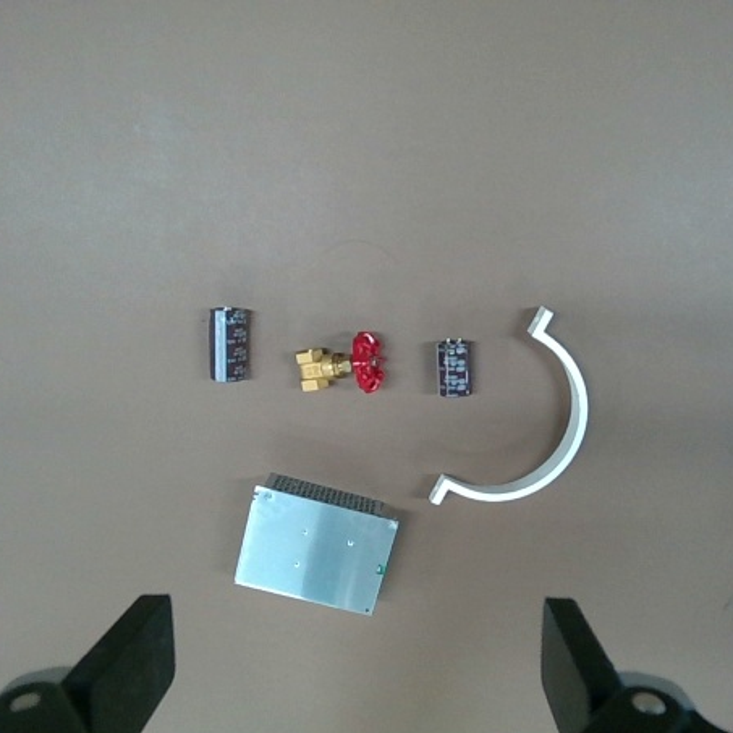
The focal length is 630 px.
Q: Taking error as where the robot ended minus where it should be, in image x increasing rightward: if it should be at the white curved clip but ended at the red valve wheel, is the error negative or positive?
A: Negative
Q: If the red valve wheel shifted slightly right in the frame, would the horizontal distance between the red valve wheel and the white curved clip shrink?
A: Yes
